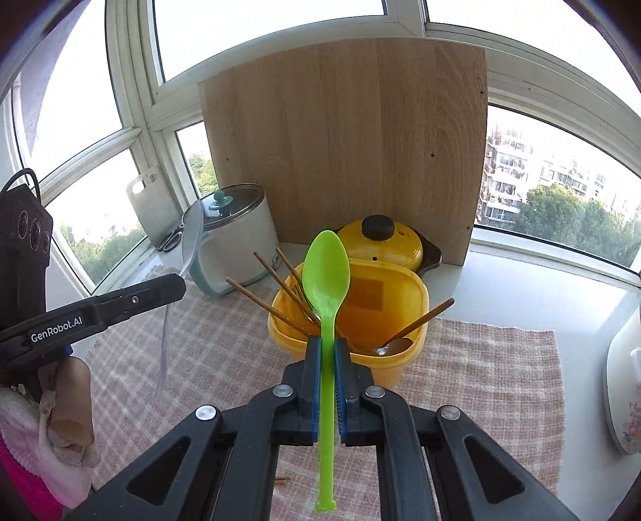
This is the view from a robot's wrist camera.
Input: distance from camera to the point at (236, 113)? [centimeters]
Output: 39.2 centimeters
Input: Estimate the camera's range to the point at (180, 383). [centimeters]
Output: 32.5 centimeters
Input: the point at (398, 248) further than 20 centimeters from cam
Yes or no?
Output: yes
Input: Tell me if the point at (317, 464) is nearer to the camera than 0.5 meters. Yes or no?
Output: yes
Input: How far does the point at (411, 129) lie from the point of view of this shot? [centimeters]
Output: 32.2 centimeters
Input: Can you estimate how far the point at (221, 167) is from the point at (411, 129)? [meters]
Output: 0.408 meters
